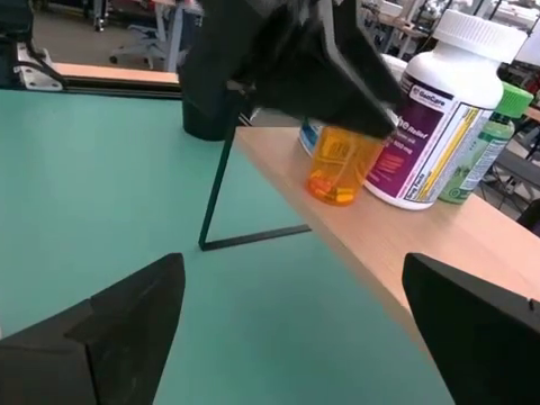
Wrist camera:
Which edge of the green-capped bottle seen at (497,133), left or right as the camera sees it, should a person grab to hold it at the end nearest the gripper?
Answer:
Left.
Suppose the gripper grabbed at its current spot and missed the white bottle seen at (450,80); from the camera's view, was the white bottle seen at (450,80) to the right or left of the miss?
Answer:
Right.
